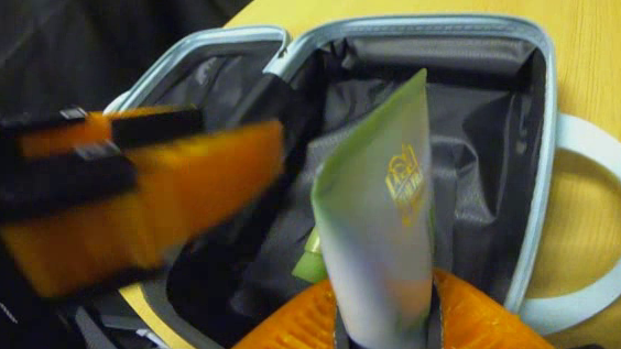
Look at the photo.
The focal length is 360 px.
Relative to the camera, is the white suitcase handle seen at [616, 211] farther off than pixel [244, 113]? No
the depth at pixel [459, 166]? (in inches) 11.0
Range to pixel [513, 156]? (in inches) 9.9
